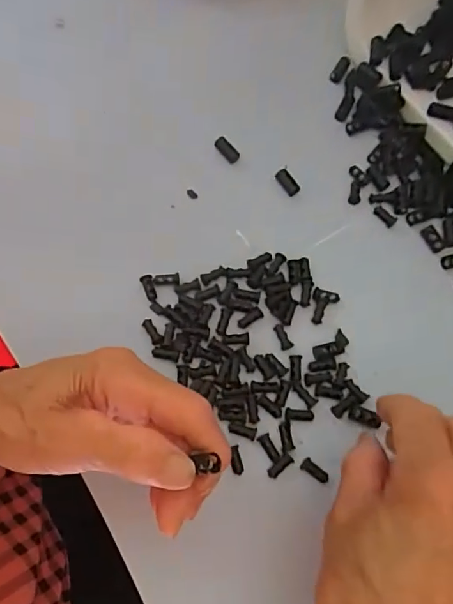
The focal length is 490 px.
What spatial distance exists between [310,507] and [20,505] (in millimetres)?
217

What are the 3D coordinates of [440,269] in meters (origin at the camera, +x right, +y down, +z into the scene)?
(0.139, -0.020, 0.332)

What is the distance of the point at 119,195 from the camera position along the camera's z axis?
632mm

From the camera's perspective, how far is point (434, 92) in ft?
1.191

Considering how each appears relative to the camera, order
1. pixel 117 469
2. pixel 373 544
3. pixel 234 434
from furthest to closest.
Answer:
pixel 234 434
pixel 117 469
pixel 373 544

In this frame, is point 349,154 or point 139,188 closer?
point 349,154

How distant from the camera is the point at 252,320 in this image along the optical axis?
1.007 feet

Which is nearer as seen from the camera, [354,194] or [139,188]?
[354,194]

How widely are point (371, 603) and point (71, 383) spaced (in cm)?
14.3

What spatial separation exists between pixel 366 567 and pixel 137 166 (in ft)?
1.688

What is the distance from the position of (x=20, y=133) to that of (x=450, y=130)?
44.0 centimetres

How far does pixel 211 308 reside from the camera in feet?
1.006

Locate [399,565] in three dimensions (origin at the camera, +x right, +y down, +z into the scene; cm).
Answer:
(5.9, 9.1, 16.4)

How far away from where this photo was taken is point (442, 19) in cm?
38.8

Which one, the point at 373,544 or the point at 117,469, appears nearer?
the point at 373,544

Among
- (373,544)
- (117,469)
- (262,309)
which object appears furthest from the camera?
(262,309)

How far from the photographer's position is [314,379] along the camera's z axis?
0.294 metres

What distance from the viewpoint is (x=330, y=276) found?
1.050ft

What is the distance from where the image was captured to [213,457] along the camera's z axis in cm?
20.5

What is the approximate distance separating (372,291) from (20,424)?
0.225 metres

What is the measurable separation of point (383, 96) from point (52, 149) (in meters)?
0.377

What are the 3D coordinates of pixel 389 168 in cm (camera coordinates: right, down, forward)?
(11.0, -8.9, 35.0)

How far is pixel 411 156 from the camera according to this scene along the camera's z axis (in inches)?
13.90
